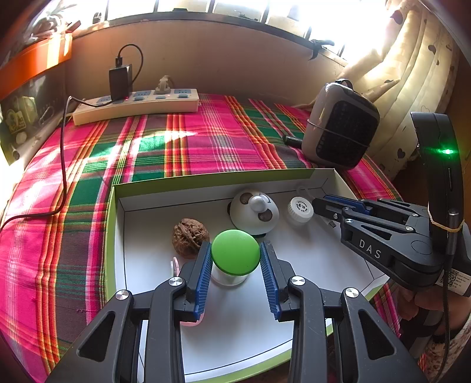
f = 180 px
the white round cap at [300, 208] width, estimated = 0.027 m
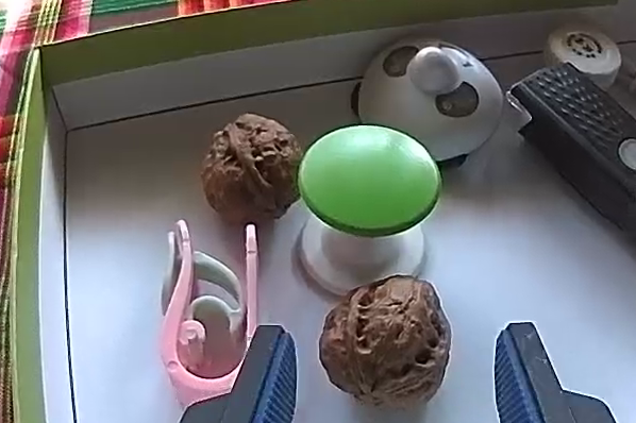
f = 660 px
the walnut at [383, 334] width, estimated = 0.027 m
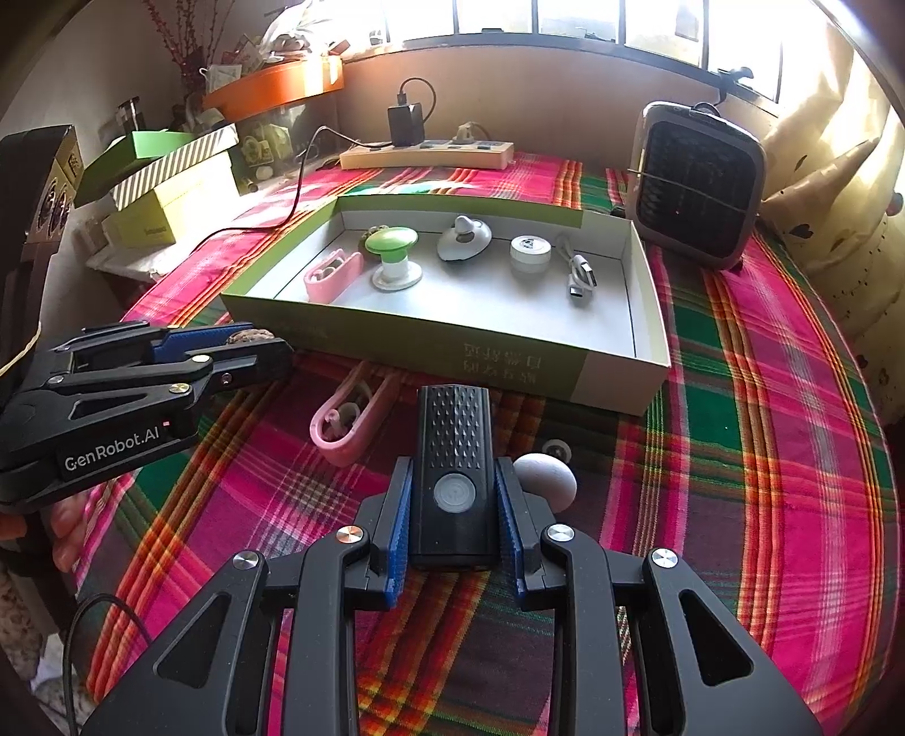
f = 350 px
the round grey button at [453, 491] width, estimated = 0.012 m
